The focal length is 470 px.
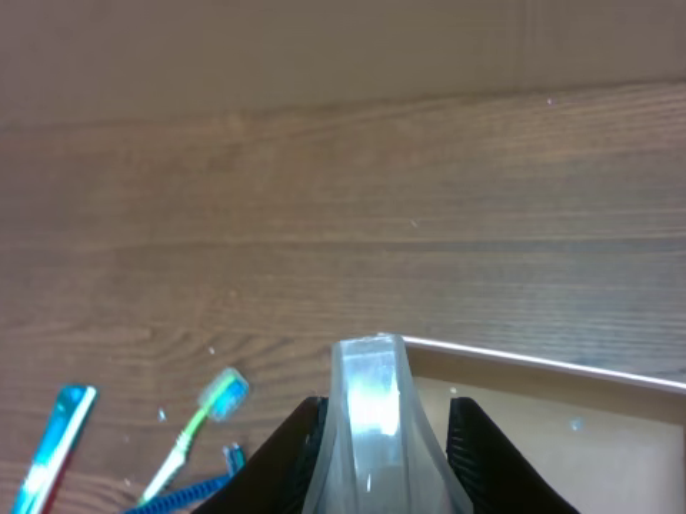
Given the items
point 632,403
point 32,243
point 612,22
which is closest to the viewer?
point 632,403

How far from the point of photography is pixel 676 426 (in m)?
0.276

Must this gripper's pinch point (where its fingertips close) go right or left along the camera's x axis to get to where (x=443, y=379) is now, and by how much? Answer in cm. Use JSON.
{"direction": "right", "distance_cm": 6.5}

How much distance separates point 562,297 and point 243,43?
0.358 metres

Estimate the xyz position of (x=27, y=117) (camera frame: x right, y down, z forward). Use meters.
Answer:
(-0.383, -0.170, 0.595)

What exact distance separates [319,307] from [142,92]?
32.0 centimetres

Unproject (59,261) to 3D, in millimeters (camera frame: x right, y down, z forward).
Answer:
(-299, 5, 515)

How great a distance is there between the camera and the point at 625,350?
12.11 inches

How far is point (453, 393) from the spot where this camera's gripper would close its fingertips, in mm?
253

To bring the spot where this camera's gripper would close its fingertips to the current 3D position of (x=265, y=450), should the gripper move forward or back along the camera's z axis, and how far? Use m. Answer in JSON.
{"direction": "back", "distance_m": 0.023}

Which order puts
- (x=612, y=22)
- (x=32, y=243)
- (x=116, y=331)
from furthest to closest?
(x=32, y=243), (x=116, y=331), (x=612, y=22)

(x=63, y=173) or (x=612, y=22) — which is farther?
(x=63, y=173)

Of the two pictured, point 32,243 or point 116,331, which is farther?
point 32,243

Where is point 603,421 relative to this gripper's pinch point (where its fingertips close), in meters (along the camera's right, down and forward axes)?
(0.165, 0.075, 0.197)

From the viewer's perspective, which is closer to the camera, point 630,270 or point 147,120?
point 630,270

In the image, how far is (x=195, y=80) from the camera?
0.491 metres

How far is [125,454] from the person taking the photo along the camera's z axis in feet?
1.286

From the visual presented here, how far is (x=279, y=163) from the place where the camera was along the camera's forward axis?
48.3cm

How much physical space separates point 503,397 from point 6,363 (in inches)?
18.26

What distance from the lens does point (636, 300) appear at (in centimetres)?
31.9

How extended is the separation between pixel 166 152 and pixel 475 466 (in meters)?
0.545

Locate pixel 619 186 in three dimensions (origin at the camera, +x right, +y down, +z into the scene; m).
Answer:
(0.226, -0.058, 0.359)

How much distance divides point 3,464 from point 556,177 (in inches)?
21.05

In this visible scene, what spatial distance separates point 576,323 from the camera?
0.325 meters

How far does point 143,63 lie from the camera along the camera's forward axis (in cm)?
47.9

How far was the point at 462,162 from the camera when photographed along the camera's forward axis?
0.416 meters

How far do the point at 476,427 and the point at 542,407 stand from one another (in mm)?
269
